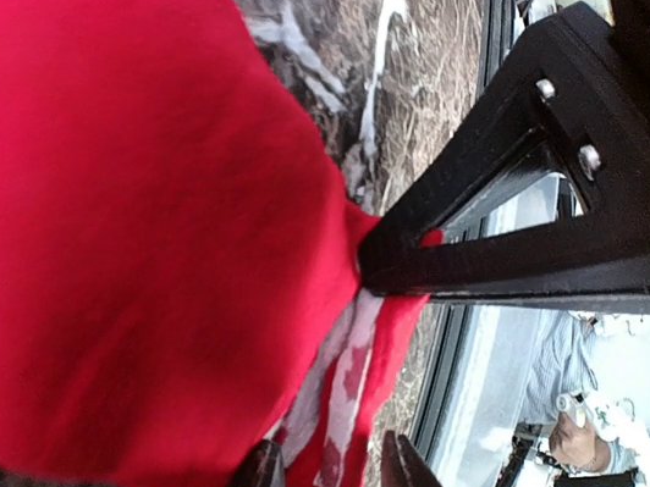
Report the depth value at the point at 544,430.
0.816 m.
The point at 555,402 farther than the point at 266,387 by?
0.706 m.
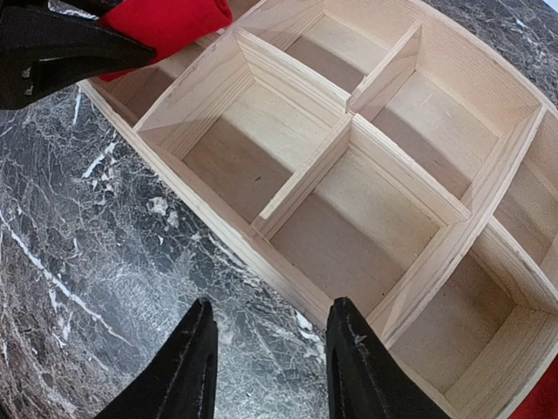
Report the depth value at the point at 481,287.
0.140 m.
The point at 116,331 farther than the point at 269,401 by?
0.024 m.
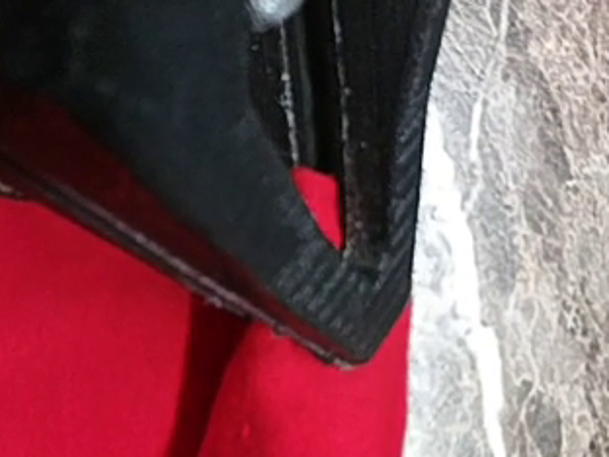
Report the depth value at the point at 241,389.
0.090 m.
The point at 526,16 farther than the point at 92,416 by?
0.037 m.
